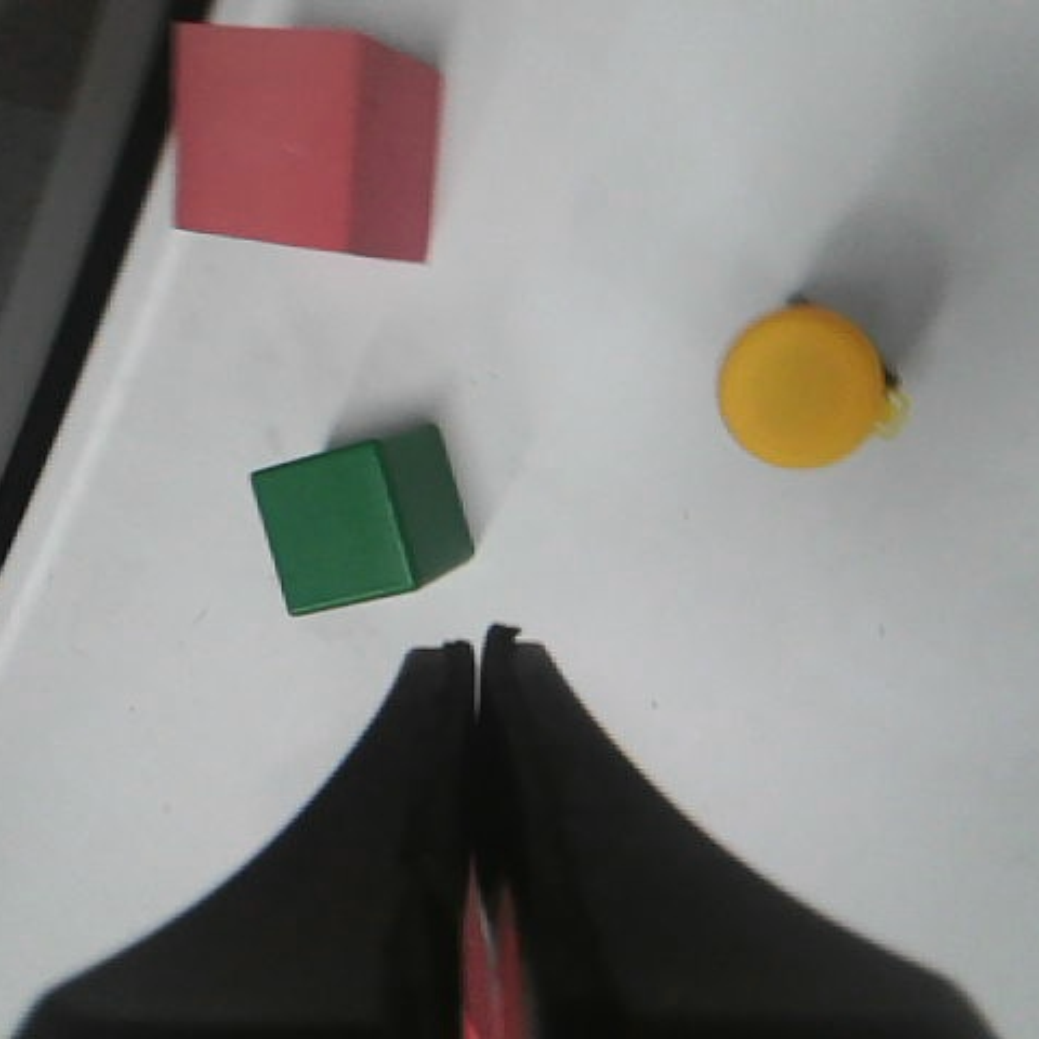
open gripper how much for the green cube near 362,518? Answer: about 2.5 inches
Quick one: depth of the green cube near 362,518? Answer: about 12.8 inches
